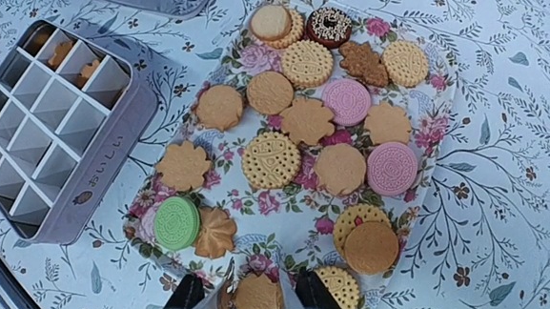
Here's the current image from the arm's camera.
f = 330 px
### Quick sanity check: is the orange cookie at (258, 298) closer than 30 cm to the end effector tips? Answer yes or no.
Yes.

